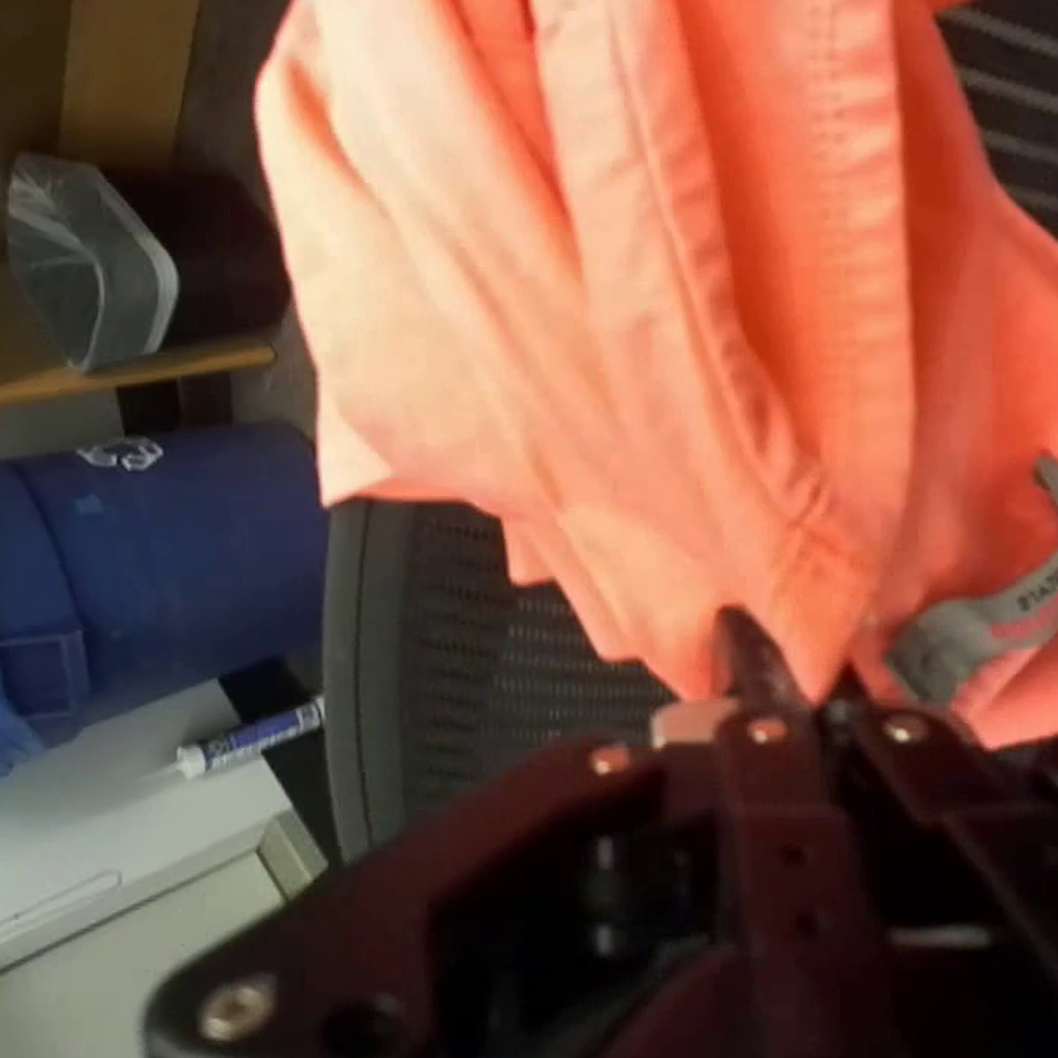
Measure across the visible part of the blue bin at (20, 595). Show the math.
Real size: about 45.0 cm
Edges: (42, 456), (71, 735)
Apparent size = sqrt((71 - 42)^2 + (735 - 456)^2) = 281 px
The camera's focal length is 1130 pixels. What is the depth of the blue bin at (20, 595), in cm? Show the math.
Depth = focal length * real size / apparent size = 1130 * 45.0 / 281 = 181.0 cm
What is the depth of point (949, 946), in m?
0.096
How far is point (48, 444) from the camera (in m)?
2.148
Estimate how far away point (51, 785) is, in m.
2.084
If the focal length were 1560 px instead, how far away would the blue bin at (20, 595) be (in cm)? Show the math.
Depth = focal length * real size / apparent size = 1560 * 45.0 / 281 = 249.8 cm
